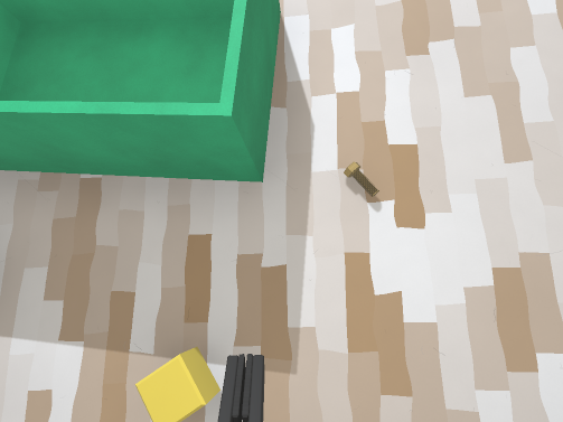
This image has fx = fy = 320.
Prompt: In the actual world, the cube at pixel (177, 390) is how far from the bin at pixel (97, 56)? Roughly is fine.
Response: 0.24 m

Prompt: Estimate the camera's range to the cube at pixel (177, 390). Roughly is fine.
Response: 0.16 m

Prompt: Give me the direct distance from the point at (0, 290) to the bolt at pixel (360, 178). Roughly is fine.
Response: 0.25 m

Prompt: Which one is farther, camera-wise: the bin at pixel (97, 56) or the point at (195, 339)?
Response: the bin at pixel (97, 56)

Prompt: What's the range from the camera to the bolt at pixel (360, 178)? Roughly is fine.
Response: 0.20 m

